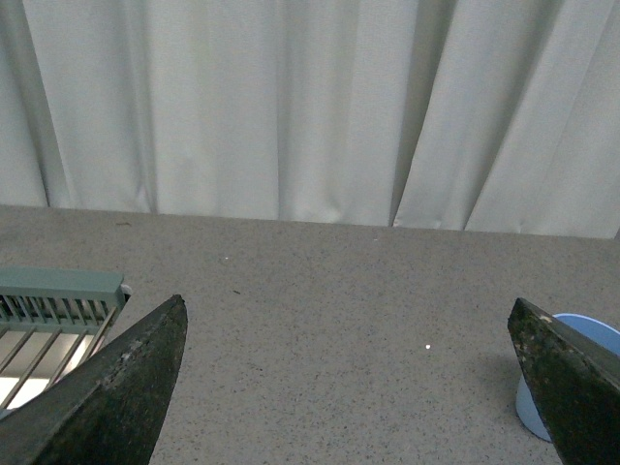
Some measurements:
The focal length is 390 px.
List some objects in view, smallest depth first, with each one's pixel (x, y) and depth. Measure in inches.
green dish rack: [52, 321]; 19.1 in
white curtain: [504, 115]; 22.7 in

